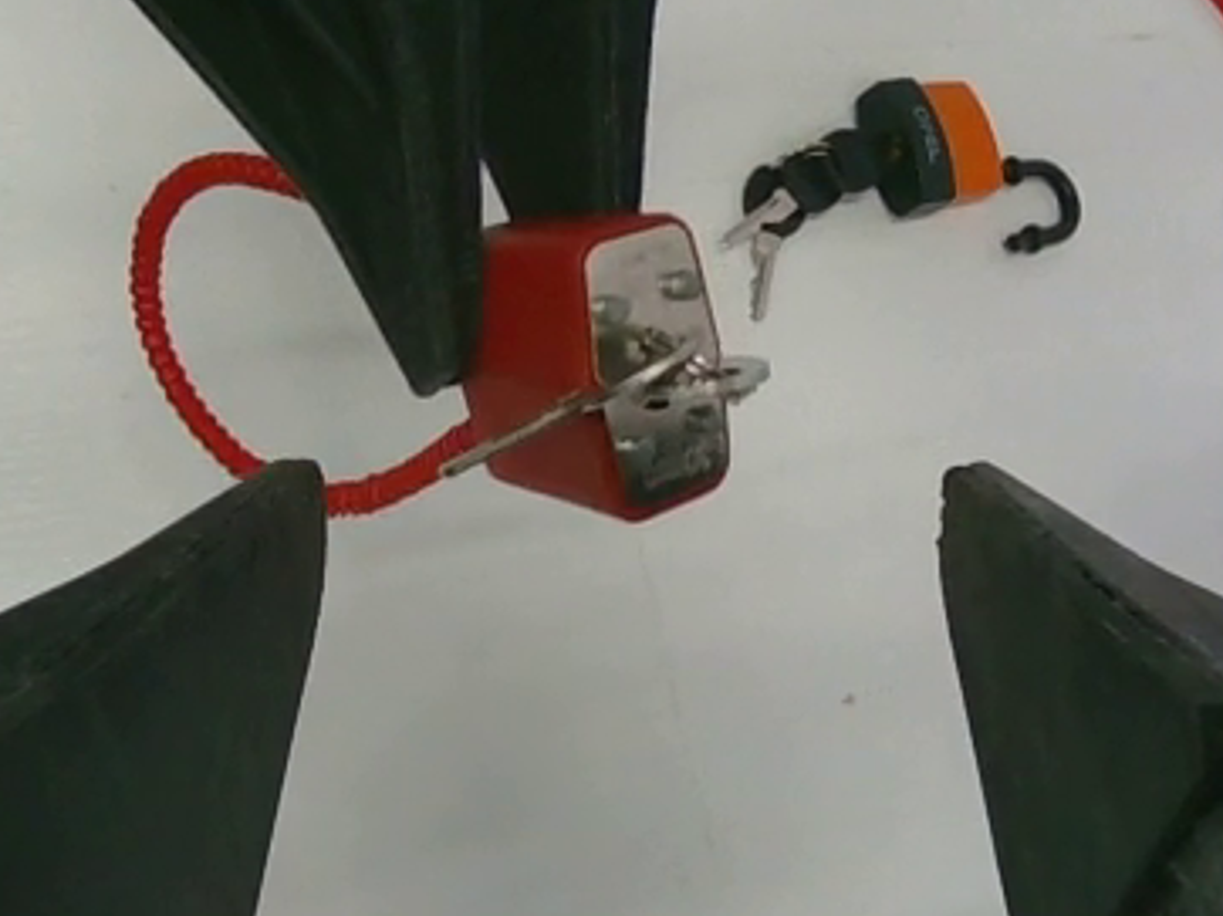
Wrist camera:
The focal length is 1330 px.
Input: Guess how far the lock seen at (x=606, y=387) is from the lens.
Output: ~142 millimeters
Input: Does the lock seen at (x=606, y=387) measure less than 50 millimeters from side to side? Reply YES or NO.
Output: YES
